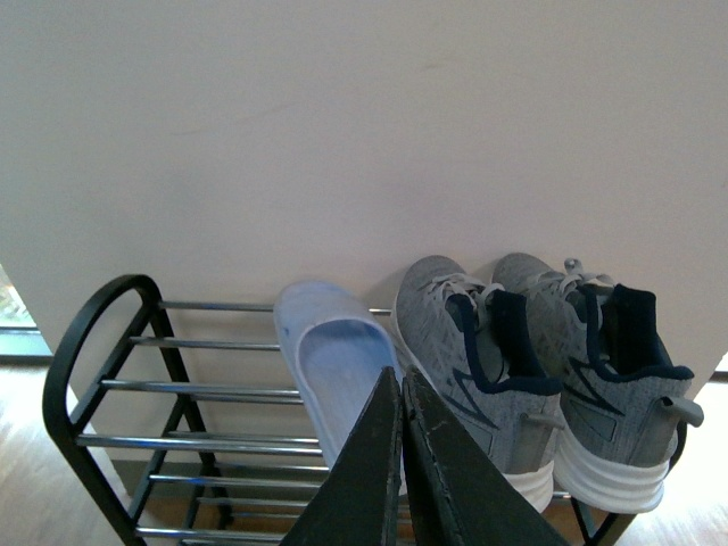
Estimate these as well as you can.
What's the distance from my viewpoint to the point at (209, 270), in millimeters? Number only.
507
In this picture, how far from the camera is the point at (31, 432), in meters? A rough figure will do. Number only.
1.03
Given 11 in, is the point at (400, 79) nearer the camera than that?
No
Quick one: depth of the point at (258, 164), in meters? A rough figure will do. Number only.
0.44
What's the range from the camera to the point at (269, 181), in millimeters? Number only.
450
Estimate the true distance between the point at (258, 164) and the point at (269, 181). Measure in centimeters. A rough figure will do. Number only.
2
